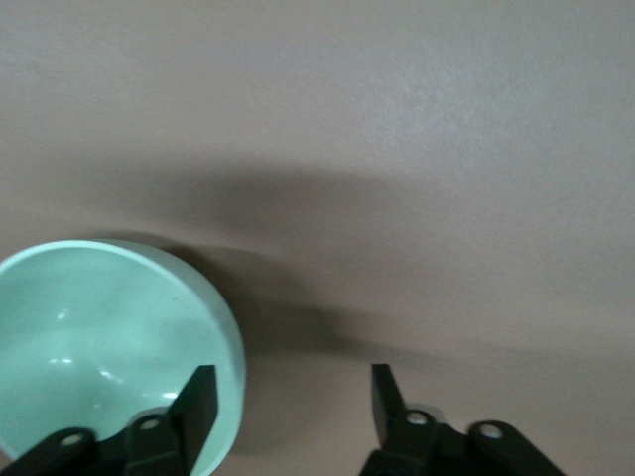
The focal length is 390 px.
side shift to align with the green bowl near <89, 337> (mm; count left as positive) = 124
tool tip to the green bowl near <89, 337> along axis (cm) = 6.2
